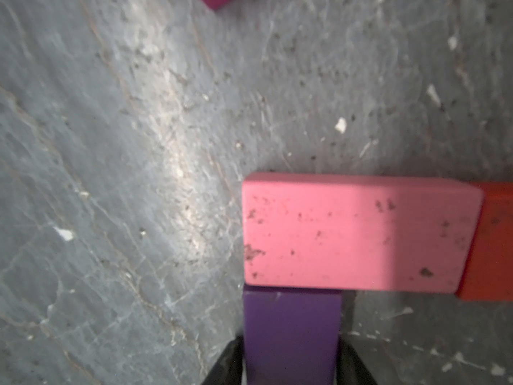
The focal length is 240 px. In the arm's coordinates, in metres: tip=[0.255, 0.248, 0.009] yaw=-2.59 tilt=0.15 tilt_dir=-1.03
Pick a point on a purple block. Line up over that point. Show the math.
Purple block: at (290, 354)
Where the gripper would land: (294, 353)
Gap right in the picture ≈ -0.001 m
Gap up in the picture ≈ 0.014 m
Picture right, in the arm's axes = (cos(yaw), sin(yaw)) = (cos(-2.59), sin(-2.59)) = (-0.852, -0.524)
Picture up, in the arm's axes = (-sin(yaw), cos(yaw)) = (0.524, -0.852)
Move = gap right · picture right + gap up · picture up = -0.001 · (-0.852, -0.524) + 0.014 · (0.524, -0.852) = (0.008, -0.011) m
Target = tip + move = (0.255, 0.248) + (0.008, -0.011) = (0.263, 0.237) m
Distance to move = √(0.008² + (-0.011)²) = 0.014 m
Lined up already (within 0.02 m)? 0.014 < 0.02, so yes
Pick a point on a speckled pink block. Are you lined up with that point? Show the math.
Speckled pink block: at (356, 234)
Where the gripper would land: (294, 353)
Gap right in the picture ≈ 0.016 m
Gap up in the picture ≈ 0.053 m
Picture right, in the arm's axes = (cos(yaw), sin(yaw)) = (cos(-2.59), sin(-2.59)) = (-0.852, -0.524)
Picture up, in the arm's axes = (-sin(yaw), cos(yaw)) = (0.524, -0.852)
Move = gap right · picture right + gap up · picture up = 0.016 · (-0.852, -0.524) + 0.053 · (0.524, -0.852) = (0.014, -0.054) m
Target = tip + move = (0.255, 0.248) + (0.014, -0.054) = (0.269, 0.194) m
Distance to move = √(0.014² + (-0.054)²) = 0.056 m
Lined up (within 0.02 m)? 0.056 ≥ 0.02, so no
